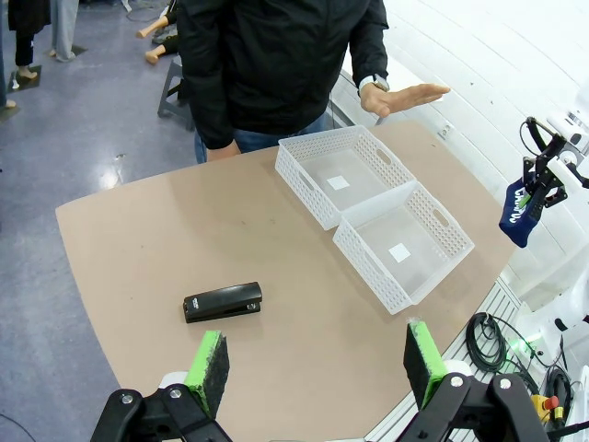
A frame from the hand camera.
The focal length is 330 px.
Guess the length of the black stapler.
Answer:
Approximately 0.114 m
